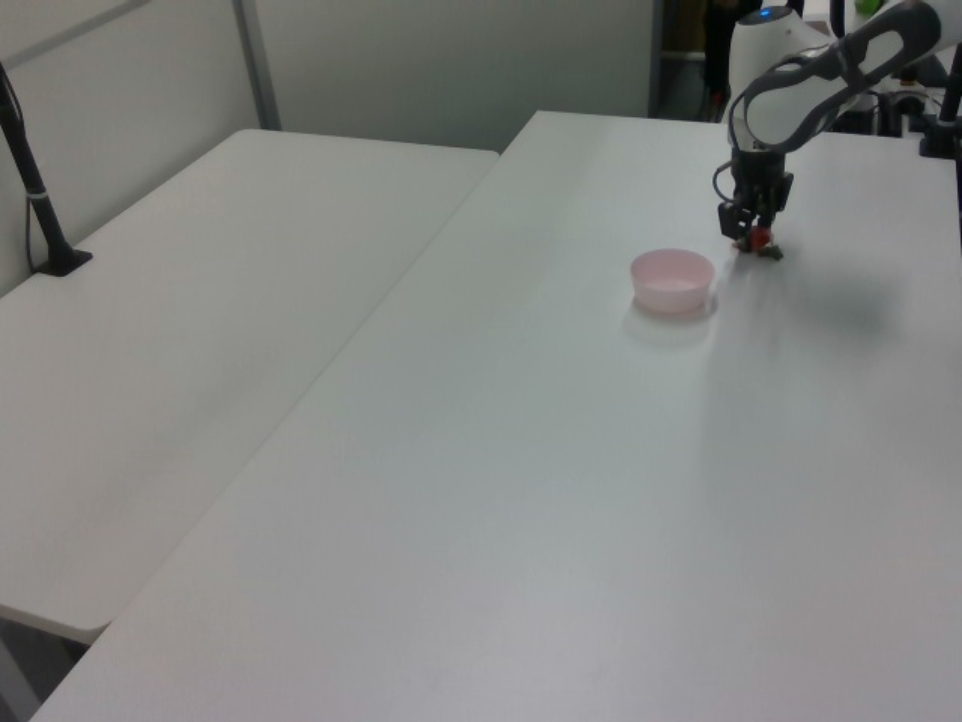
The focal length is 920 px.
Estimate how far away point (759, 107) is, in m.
1.12
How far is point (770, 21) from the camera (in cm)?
116.3
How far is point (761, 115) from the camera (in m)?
1.12
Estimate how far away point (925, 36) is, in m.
0.97
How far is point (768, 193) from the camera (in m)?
1.35
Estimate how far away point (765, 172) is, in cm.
129.2
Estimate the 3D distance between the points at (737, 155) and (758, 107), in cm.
18.2
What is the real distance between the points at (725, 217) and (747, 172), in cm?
7.5
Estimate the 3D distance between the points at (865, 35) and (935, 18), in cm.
7.1
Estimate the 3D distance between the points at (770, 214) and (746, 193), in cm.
8.2
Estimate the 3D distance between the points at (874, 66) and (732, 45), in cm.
23.8
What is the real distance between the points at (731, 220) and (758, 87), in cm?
25.1
